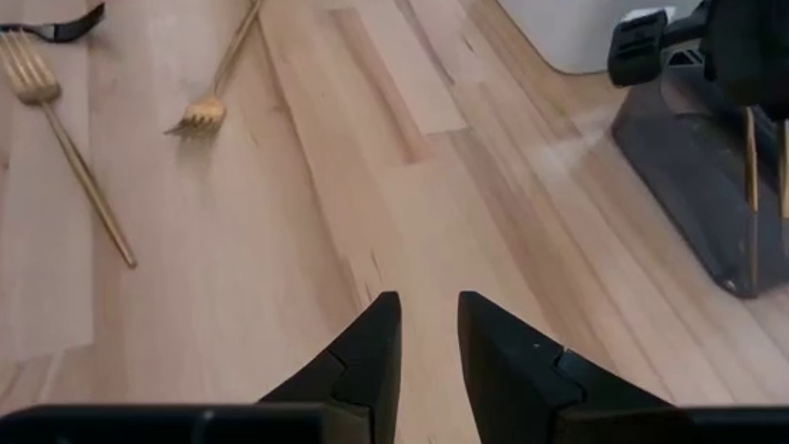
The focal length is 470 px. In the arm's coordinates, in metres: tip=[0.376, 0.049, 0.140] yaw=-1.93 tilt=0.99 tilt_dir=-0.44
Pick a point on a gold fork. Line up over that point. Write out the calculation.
Gold fork: pixel (33, 81)
Spot straight below the gripper: (377, 442)
Offset right in the picture ≈ -0.253 m
Offset up in the picture ≈ 0.223 m
Picture right, in the arm's axes = (cos(yaw), sin(yaw)) = (cos(-1.93), sin(-1.93)) = (-0.352, -0.936)
Picture up, in the arm's axes = (-sin(yaw), cos(yaw)) = (0.936, -0.352)
Move = offset right × picture right + offset up × picture up = -0.253 × (-0.352, -0.936) + 0.223 × (0.936, -0.352) = (0.298, 0.158) m
New position = tip + move = (0.376, 0.049) + (0.298, 0.158) = (0.674, 0.207) m
Length of the move = √(0.298² + 0.158²) = 0.337 m
Lined up already (within 0.02 m)? 0.337 ≥ 0.02, so no
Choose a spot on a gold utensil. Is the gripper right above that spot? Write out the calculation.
Gold utensil: pixel (201, 121)
Spot straight below the gripper: (377, 442)
Offset right in the picture ≈ -0.134 m
Offset up in the picture ≈ 0.206 m
Picture right, in the arm's axes = (cos(yaw), sin(yaw)) = (cos(-1.93), sin(-1.93)) = (-0.352, -0.936)
Picture up, in the arm's axes = (-sin(yaw), cos(yaw)) = (0.936, -0.352)
Move = offset right × picture right + offset up × picture up = -0.134 × (-0.352, -0.936) + 0.206 × (0.936, -0.352) = (0.240, 0.053) m
New position = tip + move = (0.376, 0.049) + (0.240, 0.053) = (0.616, 0.102) m
Length of the move = √(0.240² + 0.053²) = 0.246 m
Lined up (within 0.02 m)? 0.246 ≥ 0.02, so no
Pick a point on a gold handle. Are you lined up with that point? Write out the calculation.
Gold handle: pixel (74, 157)
Spot straight below the gripper: (377, 442)
Offset right in the picture ≈ -0.204 m
Offset up in the picture ≈ 0.162 m
Picture right, in the arm's axes = (cos(yaw), sin(yaw)) = (cos(-1.93), sin(-1.93)) = (-0.352, -0.936)
Picture up, in the arm's axes = (-sin(yaw), cos(yaw)) = (0.936, -0.352)
Move = offset right × picture right + offset up × picture up = -0.204 × (-0.352, -0.936) + 0.162 × (0.936, -0.352) = (0.223, 0.134) m
New position = tip + move = (0.376, 0.049) + (0.223, 0.134) = (0.599, 0.183) m
Length of the move = √(0.223² + 0.134²) = 0.260 m
Lined up (within 0.02 m)? 0.260 ≥ 0.02, so no
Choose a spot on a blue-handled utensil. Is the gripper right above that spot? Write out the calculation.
Blue-handled utensil: pixel (58, 33)
Spot straight below the gripper: (377, 442)
Offset right in the picture ≈ -0.260 m
Offset up in the picture ≈ 0.284 m
Picture right, in the arm's axes = (cos(yaw), sin(yaw)) = (cos(-1.93), sin(-1.93)) = (-0.352, -0.936)
Picture up, in the arm's axes = (-sin(yaw), cos(yaw)) = (0.936, -0.352)
Move = offset right × picture right + offset up × picture up = -0.260 × (-0.352, -0.936) + 0.284 × (0.936, -0.352) = (0.357, 0.143) m
New position = tip + move = (0.376, 0.049) + (0.357, 0.143) = (0.733, 0.192) m
Length of the move = √(0.357² + 0.143²) = 0.385 m
Lined up (within 0.02 m)? 0.385 ≥ 0.02, so no
